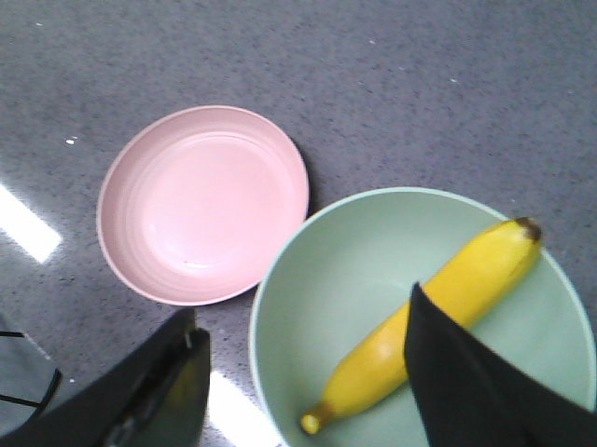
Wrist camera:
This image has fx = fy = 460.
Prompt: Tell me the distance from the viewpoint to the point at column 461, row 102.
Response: 44.5 cm.

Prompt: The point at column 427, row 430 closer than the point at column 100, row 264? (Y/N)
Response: Y.

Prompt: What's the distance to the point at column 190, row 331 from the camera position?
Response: 9.9 cm.

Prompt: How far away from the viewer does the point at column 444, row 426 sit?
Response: 9.0 cm.

